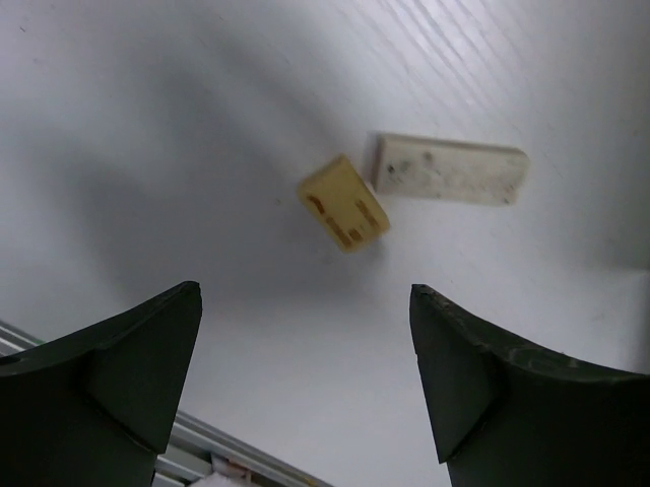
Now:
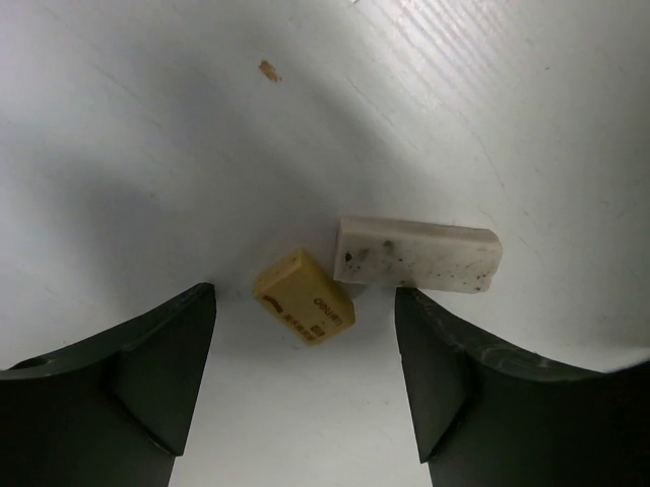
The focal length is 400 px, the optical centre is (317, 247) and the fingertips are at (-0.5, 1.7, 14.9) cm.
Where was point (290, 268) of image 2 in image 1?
[333, 170]
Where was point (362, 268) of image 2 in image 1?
[403, 180]
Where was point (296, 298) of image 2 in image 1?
[338, 200]
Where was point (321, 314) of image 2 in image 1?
[360, 216]
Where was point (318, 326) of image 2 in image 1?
[356, 230]
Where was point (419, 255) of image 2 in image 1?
[455, 167]
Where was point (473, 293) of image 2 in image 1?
[502, 206]
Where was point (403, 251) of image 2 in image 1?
[441, 163]
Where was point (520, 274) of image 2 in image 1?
[542, 191]
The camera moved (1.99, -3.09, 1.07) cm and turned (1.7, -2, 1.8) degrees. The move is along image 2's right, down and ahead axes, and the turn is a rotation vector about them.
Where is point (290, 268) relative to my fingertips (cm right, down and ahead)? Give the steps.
Same point in image 1: (333, 170)
Lens distortion: small
Without the rotation = (333, 170) rotated by (-1.7, 2, -1.8) degrees = (345, 181)
Shift in y = 181 − 268 = -87 px
Pixels from centre = 181 − 247 = -66 px
Depth = (focal length × move down − pixels from centre × move ahead) / shift = (400 × (-3.09) − (-66) × 1.07) / (-87) = (-1236 − (-70.62)) / (-87) = -1165.38 / (-87) = 13.4 cm
Right of the camera = (x − centre x) × depth / focal length = (290 − 317) × 13.4 / 400 = -0.9 cm
Down from the camera = (y − centre y) × depth / focal length = (268 − 247) × 13.4 / 400 = 0.7 cm
Offset = (right, down, depth) − fingertips = (-0.9, 0.7, 13.4) − (-0.5, 1.7, 14.9) = (-0.4, -1.0, -1.5) cm
If I closed now, would that point be between the fingertips? no
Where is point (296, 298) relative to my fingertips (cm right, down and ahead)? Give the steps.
Same point in image 1: (338, 200)
Lens distortion: small
Without the rotation = (338, 200) rotated by (-1.7, 2, -1.8) degrees = (351, 211)
Shift in y = 211 − 298 = -87 px
Pixels from centre = 211 − 247 = -36 px
Depth = (focal length × move down − pixels from centre × move ahead) / shift = (400 × (-3.09) − (-36) × 1.07) / (-87) = (-1236 − (-38.52)) / (-87) = -1197.48 / (-87) = 13.8 cm
Right of the camera = (x − centre x) × depth / focal length = (296 − 317) × 13.8 / 400 = -0.7 cm
Down from the camera = (y − centre y) × depth / focal length = (298 − 247) × 13.8 / 400 = 1.8 cm
Offset = (right, down, depth) − fingertips = (-0.7, 1.8, 13.8) − (-0.5, 1.7, 14.9) = (-0.2, 0.1, -1.1) cm
If I closed now, would that point be between the fingertips? yes
